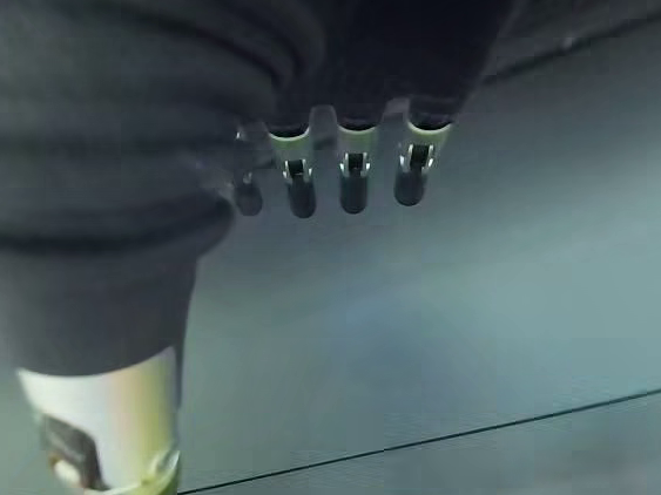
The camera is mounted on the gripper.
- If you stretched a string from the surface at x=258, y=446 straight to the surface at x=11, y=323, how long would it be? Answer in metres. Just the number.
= 0.234
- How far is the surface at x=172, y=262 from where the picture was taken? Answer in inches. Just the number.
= 3.9
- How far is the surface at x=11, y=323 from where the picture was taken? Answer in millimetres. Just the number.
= 89
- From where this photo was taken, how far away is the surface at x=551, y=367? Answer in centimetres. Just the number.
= 26.0
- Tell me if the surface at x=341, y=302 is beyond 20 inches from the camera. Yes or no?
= no
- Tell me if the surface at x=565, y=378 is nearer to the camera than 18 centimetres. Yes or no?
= no
